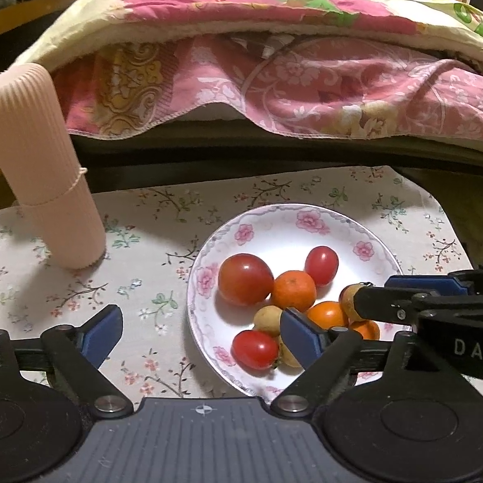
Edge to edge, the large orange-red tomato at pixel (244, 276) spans 4.2 cm.
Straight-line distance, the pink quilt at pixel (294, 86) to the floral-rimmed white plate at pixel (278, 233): 13.8 cm.
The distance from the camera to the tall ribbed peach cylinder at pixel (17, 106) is 15.1 cm.
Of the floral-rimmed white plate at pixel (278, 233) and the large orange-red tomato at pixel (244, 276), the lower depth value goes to the large orange-red tomato.
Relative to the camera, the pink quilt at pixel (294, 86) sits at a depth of 24.8 cm.
